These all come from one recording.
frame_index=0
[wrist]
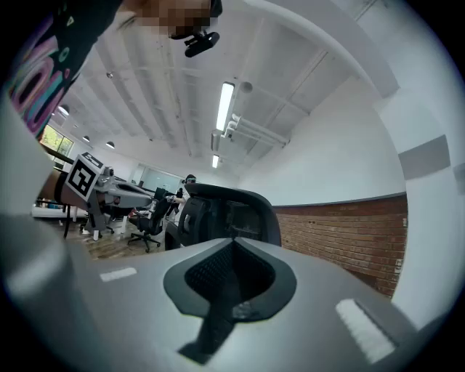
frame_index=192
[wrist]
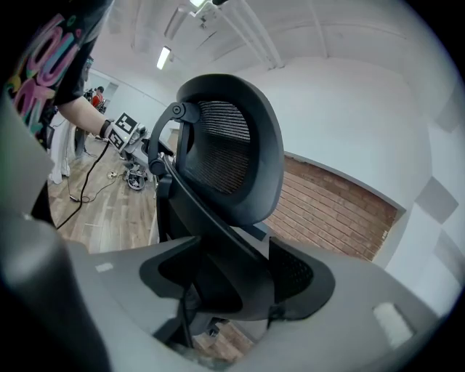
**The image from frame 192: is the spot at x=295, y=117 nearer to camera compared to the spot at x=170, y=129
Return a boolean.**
true

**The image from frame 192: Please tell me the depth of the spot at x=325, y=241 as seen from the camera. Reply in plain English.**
The spot at x=325, y=241 appears at a camera distance of 0.61 m.

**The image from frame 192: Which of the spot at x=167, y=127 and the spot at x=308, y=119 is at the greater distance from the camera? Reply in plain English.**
From the camera's viewpoint, the farther of the spot at x=167, y=127 and the spot at x=308, y=119 is the spot at x=167, y=127.

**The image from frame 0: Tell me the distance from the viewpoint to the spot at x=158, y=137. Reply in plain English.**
Looking through the camera, the spot at x=158, y=137 is about 3.79 m away.

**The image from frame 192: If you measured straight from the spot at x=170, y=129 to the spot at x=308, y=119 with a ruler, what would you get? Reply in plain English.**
The distance from the spot at x=170, y=129 to the spot at x=308, y=119 is 3.52 m.

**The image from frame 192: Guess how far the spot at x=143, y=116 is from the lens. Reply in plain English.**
The camera is separated from the spot at x=143, y=116 by 2.29 m.

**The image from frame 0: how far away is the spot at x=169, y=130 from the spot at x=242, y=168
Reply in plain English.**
Taking depth into account, the spot at x=242, y=168 and the spot at x=169, y=130 are 3.07 m apart.

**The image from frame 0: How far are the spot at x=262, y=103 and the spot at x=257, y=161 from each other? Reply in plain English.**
The estimated distance from the spot at x=257, y=161 to the spot at x=262, y=103 is 1.85 m.

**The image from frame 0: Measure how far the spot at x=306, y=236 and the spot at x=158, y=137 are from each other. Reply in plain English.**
The distance from the spot at x=306, y=236 to the spot at x=158, y=137 is 5.42 m.

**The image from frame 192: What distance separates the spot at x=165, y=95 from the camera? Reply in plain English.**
The spot at x=165, y=95 is at a depth of 2.39 m.

